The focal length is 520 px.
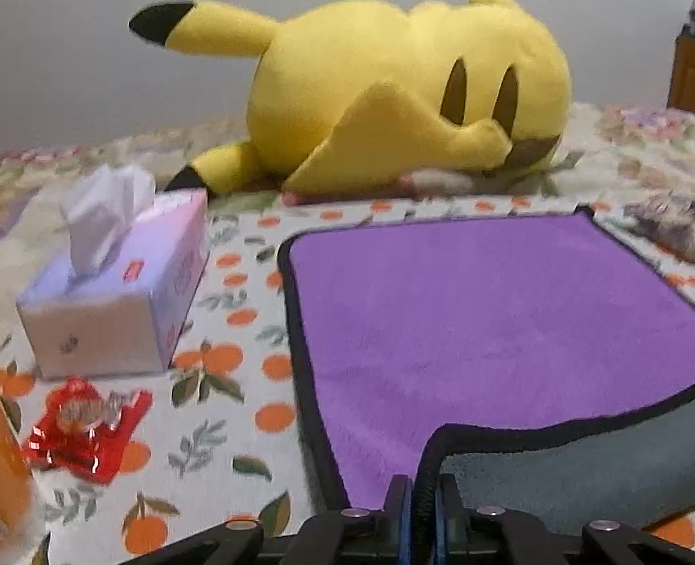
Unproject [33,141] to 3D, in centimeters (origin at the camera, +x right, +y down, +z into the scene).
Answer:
(-107.2, -51.2, 149.5)

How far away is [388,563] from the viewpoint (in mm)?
88

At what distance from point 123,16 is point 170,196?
137.6 centimetres

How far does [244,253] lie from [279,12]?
1308 millimetres

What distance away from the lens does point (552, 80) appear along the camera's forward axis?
553mm

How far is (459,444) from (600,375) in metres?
0.159

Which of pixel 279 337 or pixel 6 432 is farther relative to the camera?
pixel 279 337

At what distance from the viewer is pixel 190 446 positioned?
242mm

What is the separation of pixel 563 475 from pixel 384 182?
41.9 cm

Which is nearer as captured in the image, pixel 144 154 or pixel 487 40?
pixel 487 40

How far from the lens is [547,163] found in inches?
24.36

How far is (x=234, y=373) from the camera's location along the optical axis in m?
0.289

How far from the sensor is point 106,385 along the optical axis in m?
0.282

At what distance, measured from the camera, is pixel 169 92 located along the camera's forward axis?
151.5cm

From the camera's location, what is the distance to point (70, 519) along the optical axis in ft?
0.660

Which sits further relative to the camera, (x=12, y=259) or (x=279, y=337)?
(x=12, y=259)

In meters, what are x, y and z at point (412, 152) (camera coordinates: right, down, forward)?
(0.062, -0.131, 0.511)

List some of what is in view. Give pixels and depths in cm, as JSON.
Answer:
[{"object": "tissue box", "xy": [121, 302], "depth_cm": 26.8}, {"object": "purple towel", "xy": [493, 316], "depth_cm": 32.6}, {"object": "yellow plush toy", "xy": [409, 98], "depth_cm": 46.9}]
